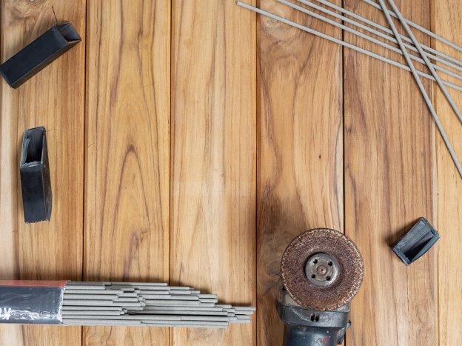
gripper opening for the rusty grinding disc at (322, 269)	4 inches
measured depth of the rusty grinding disc at (322, 269)	37 inches
